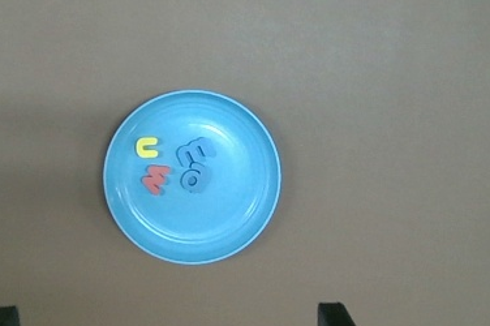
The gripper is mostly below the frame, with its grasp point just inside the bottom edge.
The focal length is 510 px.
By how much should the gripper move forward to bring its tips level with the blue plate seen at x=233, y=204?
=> 409 millimeters
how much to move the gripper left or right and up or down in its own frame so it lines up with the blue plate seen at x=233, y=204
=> 49 millimeters to the right, 76 millimeters down
